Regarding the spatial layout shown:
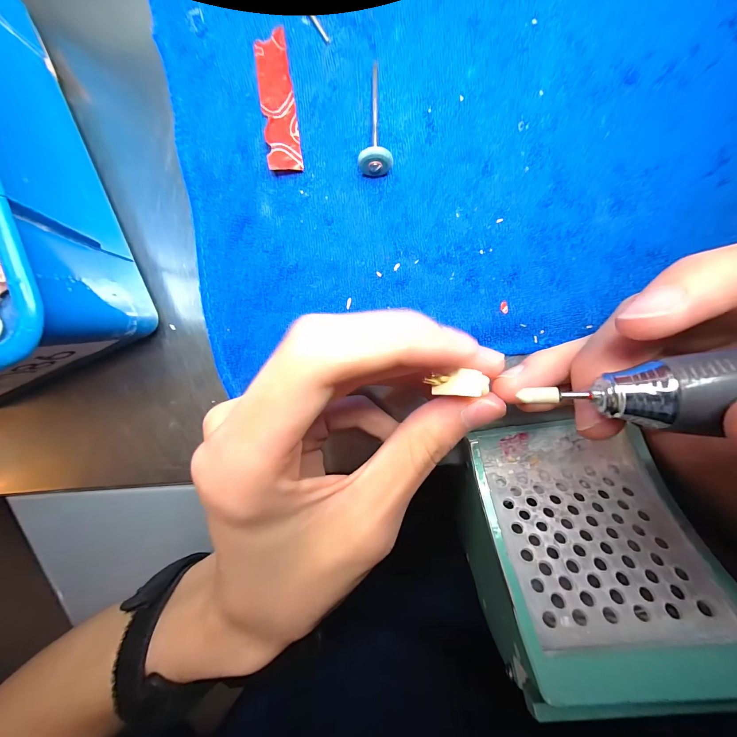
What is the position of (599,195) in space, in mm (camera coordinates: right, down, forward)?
(102, -76, 137)

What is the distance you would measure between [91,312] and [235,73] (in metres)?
0.125

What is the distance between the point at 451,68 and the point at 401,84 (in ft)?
0.074

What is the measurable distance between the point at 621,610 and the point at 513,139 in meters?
0.189

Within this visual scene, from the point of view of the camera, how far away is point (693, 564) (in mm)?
112

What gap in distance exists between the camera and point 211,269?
0.152 metres

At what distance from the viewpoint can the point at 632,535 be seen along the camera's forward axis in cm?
12.2

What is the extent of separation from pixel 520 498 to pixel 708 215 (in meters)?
0.148

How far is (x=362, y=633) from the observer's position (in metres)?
0.231

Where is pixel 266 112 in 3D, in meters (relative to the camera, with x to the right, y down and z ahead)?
(-0.046, -0.116, 0.140)

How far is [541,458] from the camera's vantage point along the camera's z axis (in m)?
0.145

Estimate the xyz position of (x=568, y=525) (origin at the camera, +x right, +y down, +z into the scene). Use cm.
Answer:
(8.3, 6.5, 12.8)

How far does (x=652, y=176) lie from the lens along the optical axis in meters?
0.134

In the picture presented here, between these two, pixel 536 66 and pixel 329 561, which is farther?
pixel 536 66

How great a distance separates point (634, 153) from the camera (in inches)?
5.30

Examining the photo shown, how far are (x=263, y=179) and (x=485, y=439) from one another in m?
0.162

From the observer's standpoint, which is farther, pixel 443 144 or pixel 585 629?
pixel 443 144

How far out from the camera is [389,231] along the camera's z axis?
146 millimetres

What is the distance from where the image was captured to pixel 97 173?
0.490ft

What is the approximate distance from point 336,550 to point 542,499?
0.308 feet

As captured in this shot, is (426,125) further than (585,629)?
Yes
